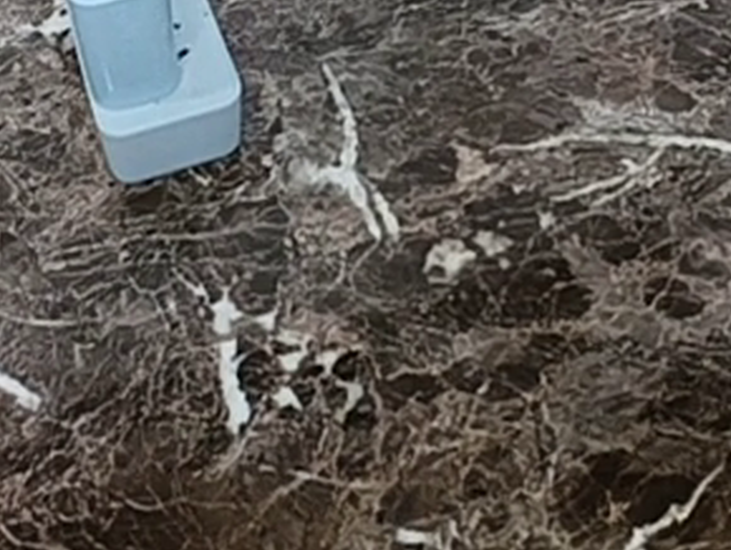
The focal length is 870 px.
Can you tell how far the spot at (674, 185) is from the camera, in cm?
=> roughly 27.3 cm
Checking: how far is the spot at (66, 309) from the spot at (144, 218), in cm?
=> roughly 3.6 cm
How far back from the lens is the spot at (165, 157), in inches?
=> roughly 9.8 in
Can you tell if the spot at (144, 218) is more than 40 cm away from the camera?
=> no
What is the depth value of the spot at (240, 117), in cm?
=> roughly 27.3 cm
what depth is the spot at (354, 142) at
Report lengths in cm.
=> roughly 27.2 cm
